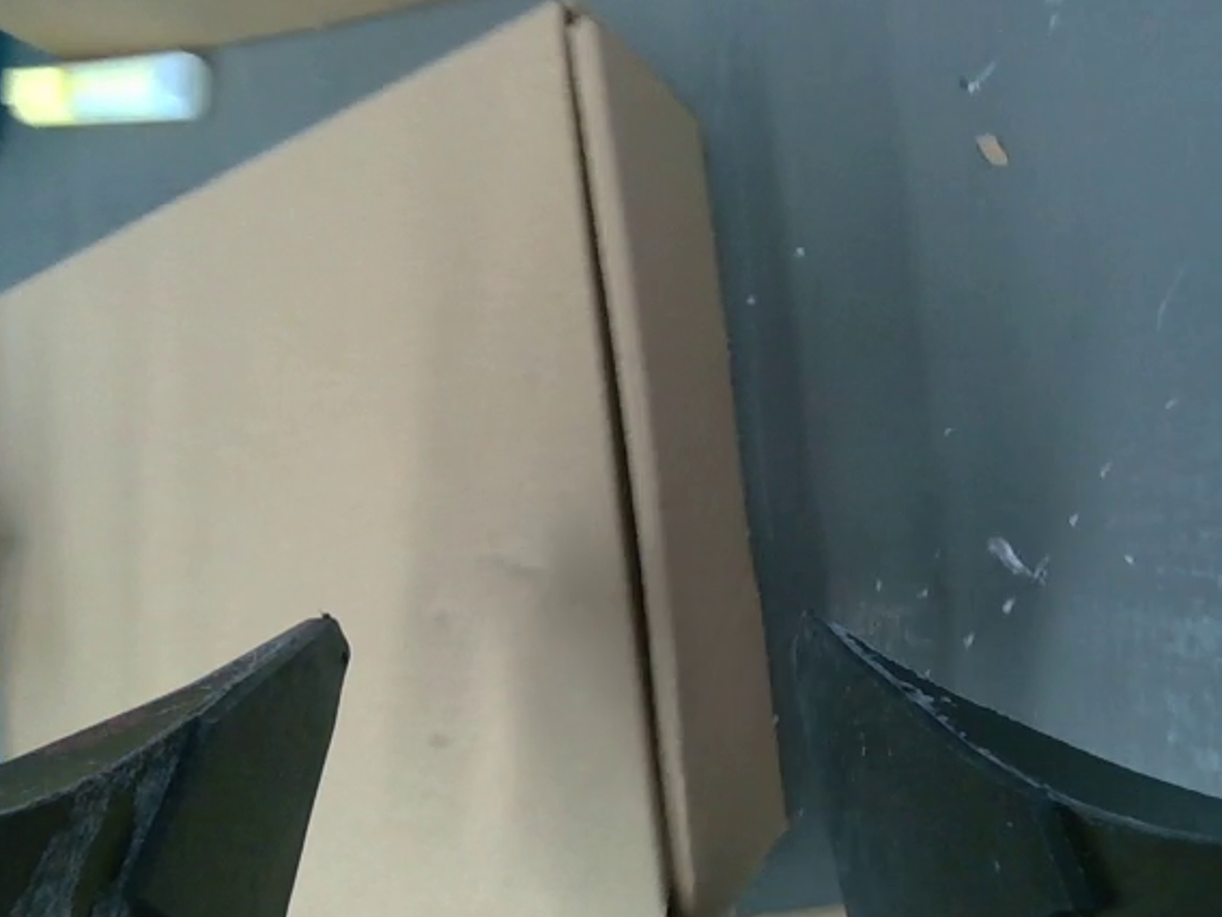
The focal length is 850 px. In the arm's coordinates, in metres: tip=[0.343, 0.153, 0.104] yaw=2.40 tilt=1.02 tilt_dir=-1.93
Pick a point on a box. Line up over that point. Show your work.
Box: at (396, 384)
Where the gripper would land: (620, 628)
Error right in the image ≈ -0.056 m
Error up in the image ≈ 0.053 m
Image right, in the arm's axes = (cos(yaw), sin(yaw)) = (cos(2.40), sin(2.40)) = (-0.737, 0.675)
Image up, in the arm's axes = (-sin(yaw), cos(yaw)) = (-0.675, -0.737)
Move = error right × image right + error up × image up = -0.056 × (-0.737, 0.675) + 0.053 × (-0.675, -0.737) = (0.005, -0.077) m
Goal = tip + move = (0.343, 0.153) + (0.005, -0.077) = (0.348, 0.076) m
Distance to move = √(0.005² + (-0.077)²) = 0.077 m
Lined up before the move (within 0.02 m)? 0.077 ≥ 0.02, so no
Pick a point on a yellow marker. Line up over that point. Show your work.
Yellow marker: at (166, 85)
Where the gripper would land: (620, 628)
Error right in the image ≈ -0.211 m
Error up in the image ≈ 0.188 m
Image right, in the arm's axes = (cos(yaw), sin(yaw)) = (cos(2.40), sin(2.40)) = (-0.737, 0.675)
Image up, in the arm's axes = (-sin(yaw), cos(yaw)) = (-0.675, -0.737)
Move = error right × image right + error up × image up = -0.211 × (-0.737, 0.675) + 0.188 × (-0.675, -0.737) = (0.029, -0.281) m
Goal = tip + move = (0.343, 0.153) + (0.029, -0.281) = (0.372, -0.128) m
Distance to move = √(0.029² + (-0.281)²) = 0.282 m
Lined up before the move (within 0.02 m)? 0.282 ≥ 0.02, so no
